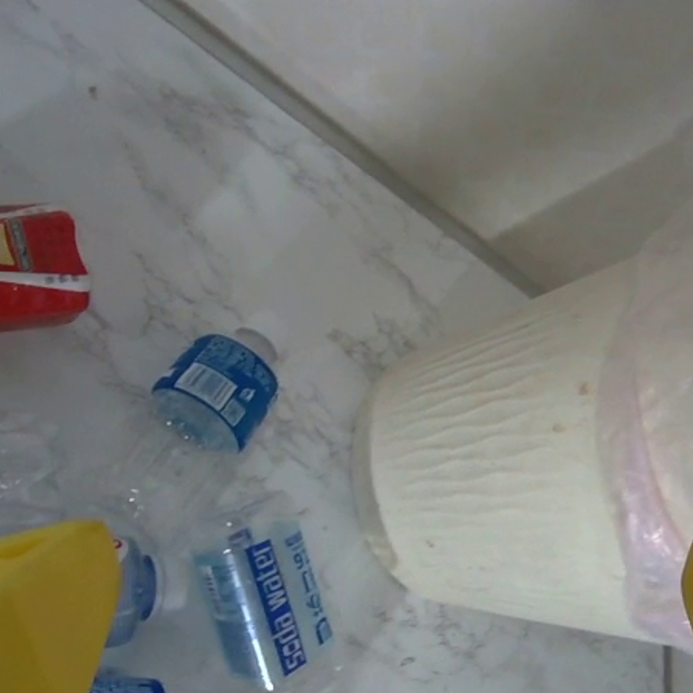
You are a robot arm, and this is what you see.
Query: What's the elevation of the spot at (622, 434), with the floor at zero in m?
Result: ~0.236 m
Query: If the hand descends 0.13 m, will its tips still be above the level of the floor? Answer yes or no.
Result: Yes
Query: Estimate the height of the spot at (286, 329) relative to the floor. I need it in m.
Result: ~0.000 m
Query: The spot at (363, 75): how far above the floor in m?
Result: ~0.050 m
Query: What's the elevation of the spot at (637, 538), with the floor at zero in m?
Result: ~0.233 m
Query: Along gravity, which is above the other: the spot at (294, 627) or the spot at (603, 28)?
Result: The spot at (603, 28)
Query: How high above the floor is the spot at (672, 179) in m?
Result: ~0.189 m
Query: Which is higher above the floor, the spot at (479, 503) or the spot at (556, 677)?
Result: The spot at (479, 503)
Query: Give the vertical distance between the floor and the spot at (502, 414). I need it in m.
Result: ~0.159 m
